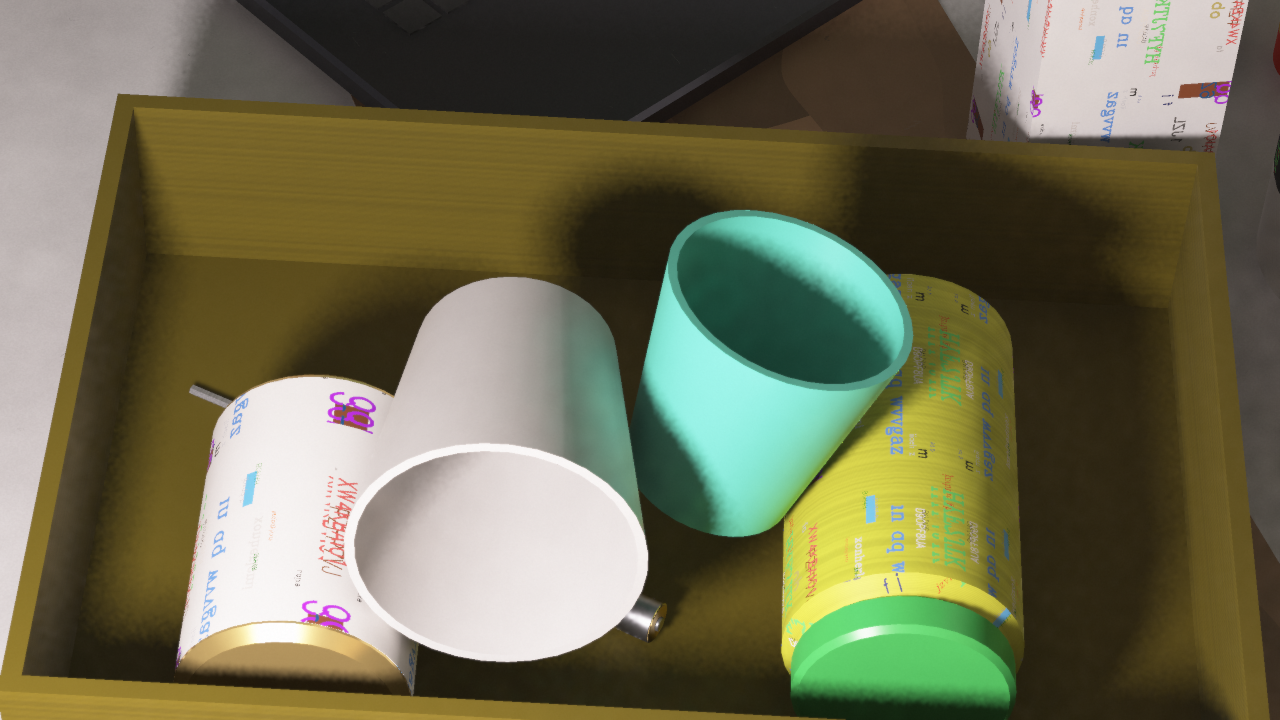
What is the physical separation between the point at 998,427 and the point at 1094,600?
76 millimetres

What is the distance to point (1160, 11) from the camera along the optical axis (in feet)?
4.021

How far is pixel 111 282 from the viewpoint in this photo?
4.006ft

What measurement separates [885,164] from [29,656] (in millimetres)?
351

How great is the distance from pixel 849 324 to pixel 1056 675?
0.455ft

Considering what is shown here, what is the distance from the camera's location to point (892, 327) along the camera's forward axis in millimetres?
1134

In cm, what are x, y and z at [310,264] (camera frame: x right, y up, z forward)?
(-11.8, 3.4, 130.2)

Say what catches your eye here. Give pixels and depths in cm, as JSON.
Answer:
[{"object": "jar", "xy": [915, 535], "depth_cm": 112.6}]

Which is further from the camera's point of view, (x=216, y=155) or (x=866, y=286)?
(x=216, y=155)

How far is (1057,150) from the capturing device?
1.252 m

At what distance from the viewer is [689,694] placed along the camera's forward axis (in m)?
1.177

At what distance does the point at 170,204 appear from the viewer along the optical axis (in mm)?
1285

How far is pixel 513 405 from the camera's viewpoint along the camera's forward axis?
1081 mm

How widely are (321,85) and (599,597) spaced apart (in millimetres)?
326

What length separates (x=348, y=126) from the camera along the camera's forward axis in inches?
49.33

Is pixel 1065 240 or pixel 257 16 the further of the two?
pixel 257 16

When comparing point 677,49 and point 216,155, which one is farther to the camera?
point 677,49

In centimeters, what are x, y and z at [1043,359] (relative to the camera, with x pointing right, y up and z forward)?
(14.3, 0.0, 128.4)
